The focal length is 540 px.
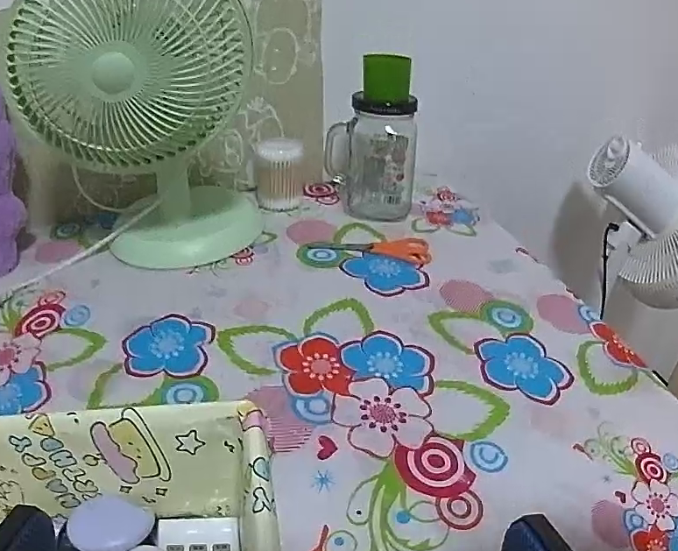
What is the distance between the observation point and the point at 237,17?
0.39 m

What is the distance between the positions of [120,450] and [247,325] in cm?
22.1

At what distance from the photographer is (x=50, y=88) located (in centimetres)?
38.0

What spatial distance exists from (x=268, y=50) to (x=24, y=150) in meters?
0.32

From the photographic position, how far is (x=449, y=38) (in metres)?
0.69

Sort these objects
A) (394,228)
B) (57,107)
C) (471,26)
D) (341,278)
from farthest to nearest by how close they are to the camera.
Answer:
(471,26), (394,228), (341,278), (57,107)

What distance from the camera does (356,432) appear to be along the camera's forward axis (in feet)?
1.15

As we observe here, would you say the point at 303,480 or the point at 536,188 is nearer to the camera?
the point at 303,480

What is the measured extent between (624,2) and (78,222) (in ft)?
2.96

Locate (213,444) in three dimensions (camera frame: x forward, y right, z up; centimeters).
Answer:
(24.0, -5.9, -7.9)

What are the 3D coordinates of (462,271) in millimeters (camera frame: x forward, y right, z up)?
(538, 126, 6)

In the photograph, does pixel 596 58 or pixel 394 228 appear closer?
pixel 394 228

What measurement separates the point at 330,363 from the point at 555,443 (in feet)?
0.59

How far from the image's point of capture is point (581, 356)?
432mm

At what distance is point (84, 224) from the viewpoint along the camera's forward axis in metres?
0.61

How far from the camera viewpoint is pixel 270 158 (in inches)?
24.13

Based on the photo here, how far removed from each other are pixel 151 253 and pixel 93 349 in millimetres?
141

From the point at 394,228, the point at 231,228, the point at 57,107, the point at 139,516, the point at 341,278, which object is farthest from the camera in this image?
the point at 394,228

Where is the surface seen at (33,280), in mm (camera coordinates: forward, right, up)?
(500, -317, 3)

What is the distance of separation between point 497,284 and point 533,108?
16.14 inches

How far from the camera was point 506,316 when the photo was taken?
1.554 feet

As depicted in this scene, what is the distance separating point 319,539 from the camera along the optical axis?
27.9cm

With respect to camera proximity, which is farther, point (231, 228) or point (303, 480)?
point (231, 228)
